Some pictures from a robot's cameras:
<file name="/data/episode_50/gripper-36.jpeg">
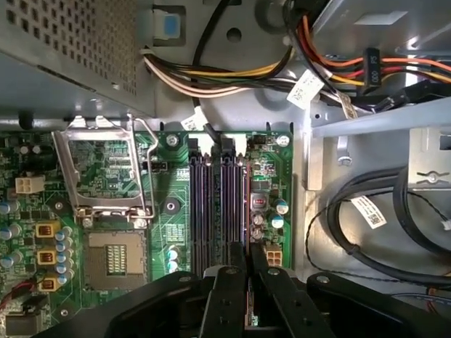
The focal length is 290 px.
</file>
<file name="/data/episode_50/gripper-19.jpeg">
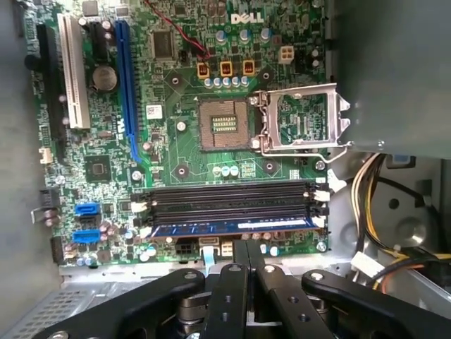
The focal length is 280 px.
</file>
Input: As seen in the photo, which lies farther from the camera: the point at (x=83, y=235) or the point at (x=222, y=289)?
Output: the point at (x=83, y=235)
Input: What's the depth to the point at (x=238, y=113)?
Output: 9.1 in
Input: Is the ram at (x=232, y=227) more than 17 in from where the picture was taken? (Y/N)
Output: N
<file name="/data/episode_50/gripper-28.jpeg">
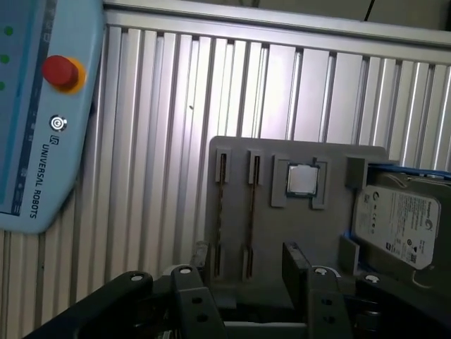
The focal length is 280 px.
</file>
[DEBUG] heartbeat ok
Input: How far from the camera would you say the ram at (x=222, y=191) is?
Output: 12.5 in
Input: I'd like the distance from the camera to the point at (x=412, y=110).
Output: 12.9 in
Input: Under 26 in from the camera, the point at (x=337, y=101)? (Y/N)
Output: Y
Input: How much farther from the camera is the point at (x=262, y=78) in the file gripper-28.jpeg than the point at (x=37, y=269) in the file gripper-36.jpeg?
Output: 5.0 in
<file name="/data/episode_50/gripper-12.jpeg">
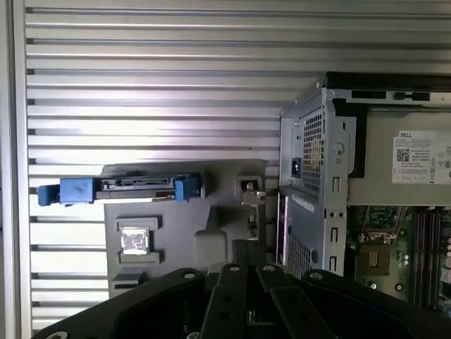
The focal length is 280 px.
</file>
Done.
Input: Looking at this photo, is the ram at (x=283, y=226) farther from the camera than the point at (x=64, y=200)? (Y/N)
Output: Y
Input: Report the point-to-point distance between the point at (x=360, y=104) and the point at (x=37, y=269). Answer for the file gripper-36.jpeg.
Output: 9.2 in
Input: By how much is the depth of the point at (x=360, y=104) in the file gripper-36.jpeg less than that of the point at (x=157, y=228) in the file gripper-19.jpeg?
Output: 2.5 in
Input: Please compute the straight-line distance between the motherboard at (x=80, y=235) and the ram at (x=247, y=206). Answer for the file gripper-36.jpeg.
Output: 4.5 in
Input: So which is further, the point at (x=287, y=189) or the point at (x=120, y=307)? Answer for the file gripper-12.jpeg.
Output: the point at (x=287, y=189)
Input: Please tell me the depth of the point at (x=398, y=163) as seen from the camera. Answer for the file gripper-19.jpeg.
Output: 9.7 in
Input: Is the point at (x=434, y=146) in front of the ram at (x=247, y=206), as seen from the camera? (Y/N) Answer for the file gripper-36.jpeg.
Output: Y
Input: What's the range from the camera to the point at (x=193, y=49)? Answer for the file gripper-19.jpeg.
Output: 8.8 in
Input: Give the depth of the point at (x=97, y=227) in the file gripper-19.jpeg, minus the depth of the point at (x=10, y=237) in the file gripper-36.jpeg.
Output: 2.2 in
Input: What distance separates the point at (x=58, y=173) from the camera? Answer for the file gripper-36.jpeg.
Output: 7.4 in
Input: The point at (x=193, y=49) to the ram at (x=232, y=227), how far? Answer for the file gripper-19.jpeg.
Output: 5.8 in
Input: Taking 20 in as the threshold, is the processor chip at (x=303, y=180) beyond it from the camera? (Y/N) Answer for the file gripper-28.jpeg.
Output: N
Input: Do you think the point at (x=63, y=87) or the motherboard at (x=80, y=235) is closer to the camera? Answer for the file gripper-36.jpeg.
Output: the point at (x=63, y=87)
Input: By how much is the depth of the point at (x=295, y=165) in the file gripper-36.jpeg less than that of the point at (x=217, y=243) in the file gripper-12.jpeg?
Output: 1.6 in
